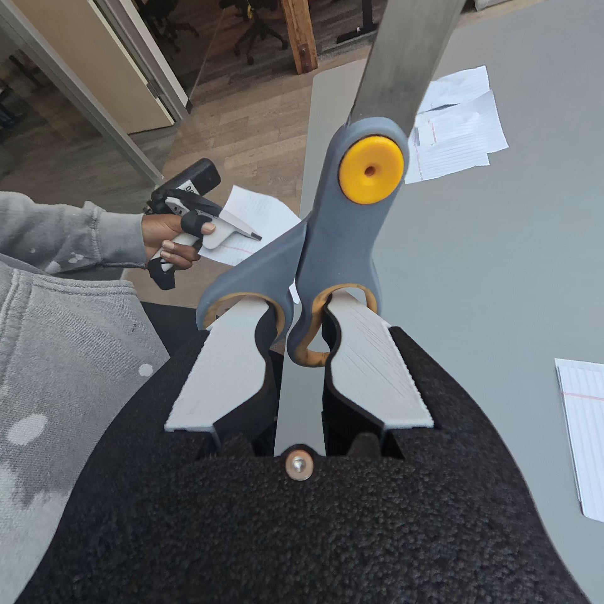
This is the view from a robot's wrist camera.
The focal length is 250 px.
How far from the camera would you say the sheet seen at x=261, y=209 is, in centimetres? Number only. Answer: 38.3
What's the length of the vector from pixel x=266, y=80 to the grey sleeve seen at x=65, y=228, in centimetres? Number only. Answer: 295.1
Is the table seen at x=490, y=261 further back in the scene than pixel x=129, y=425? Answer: Yes.
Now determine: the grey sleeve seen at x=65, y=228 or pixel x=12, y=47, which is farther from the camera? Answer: pixel x=12, y=47
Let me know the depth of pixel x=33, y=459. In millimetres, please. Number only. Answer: 136
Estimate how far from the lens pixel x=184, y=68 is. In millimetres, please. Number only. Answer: 3160
